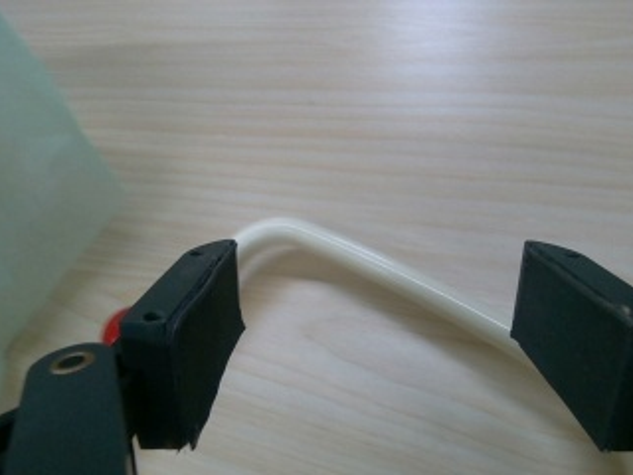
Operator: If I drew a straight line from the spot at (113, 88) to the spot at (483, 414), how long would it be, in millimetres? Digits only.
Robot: 274
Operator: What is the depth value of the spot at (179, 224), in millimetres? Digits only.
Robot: 212
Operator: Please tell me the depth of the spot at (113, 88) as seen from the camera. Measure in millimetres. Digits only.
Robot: 275
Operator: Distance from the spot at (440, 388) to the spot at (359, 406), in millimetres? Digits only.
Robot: 29
